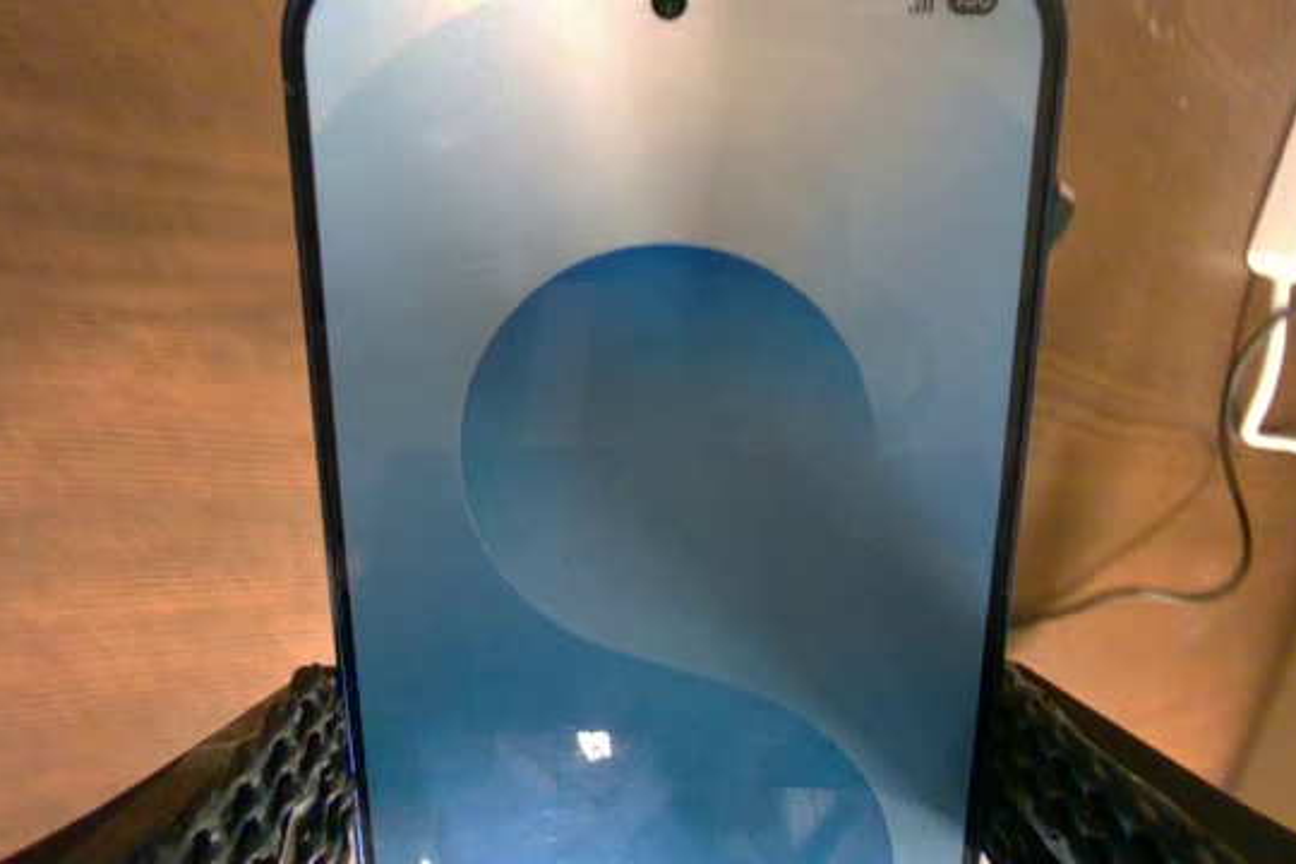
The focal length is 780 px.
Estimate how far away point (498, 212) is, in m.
0.077
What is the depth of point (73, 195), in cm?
13.2
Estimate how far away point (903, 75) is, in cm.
7.5
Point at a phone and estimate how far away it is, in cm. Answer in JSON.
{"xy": [675, 207], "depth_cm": 7.8}
